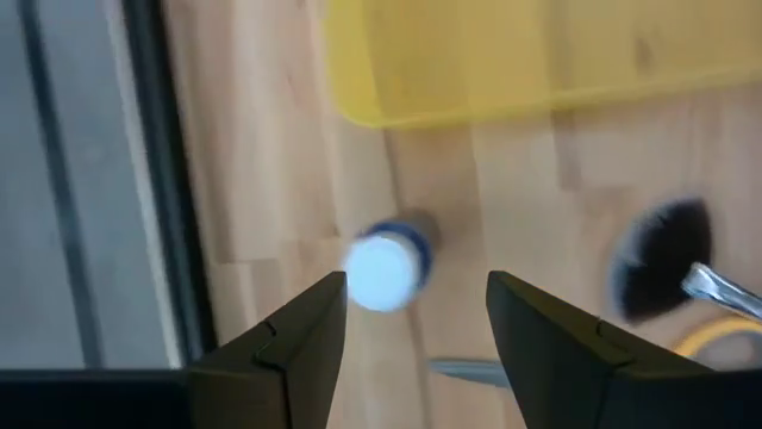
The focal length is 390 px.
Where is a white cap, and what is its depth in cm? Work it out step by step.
Pixel: (382, 266)
Opposite edges: (376, 234), (389, 311)
Size in the image = √((389 − 376)² + (311 − 234)²) = 78 px
True size ≈ 2.8 cm
Distance = focal length × true size / size in the image = 390 × 2.8 / 78 = 14.0 cm
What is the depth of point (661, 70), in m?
0.198
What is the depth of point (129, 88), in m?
0.244
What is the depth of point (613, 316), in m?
0.214
